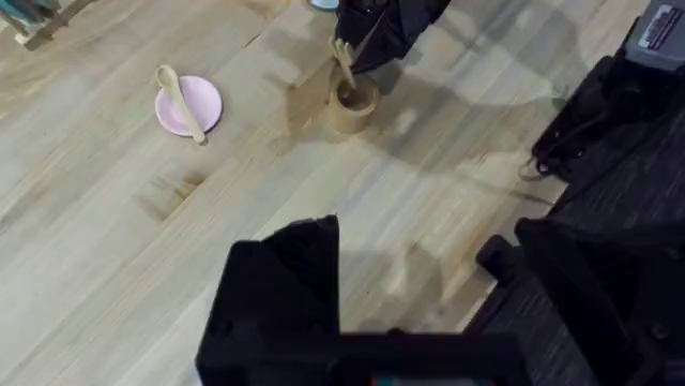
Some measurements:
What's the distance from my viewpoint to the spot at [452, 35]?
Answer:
Its depth is about 0.557 meters.
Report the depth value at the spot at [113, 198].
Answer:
That's 0.461 meters.
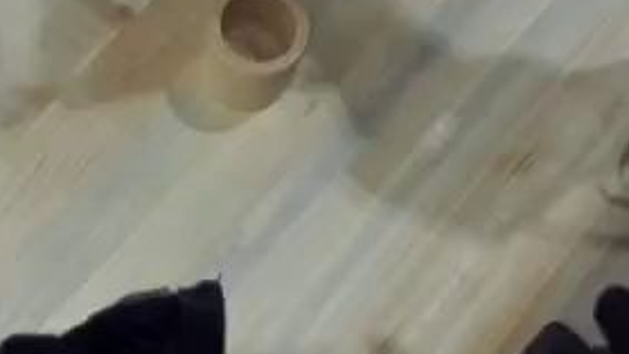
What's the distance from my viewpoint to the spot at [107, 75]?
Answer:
Its depth is about 0.500 meters.
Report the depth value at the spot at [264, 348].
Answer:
That's 0.474 meters.
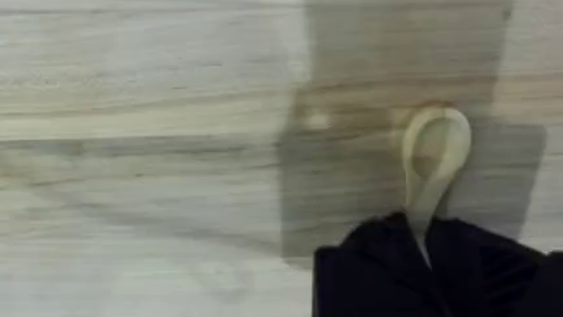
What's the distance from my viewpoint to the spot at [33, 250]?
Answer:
Its depth is about 0.209 meters.
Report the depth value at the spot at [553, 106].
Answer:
That's 0.179 meters.
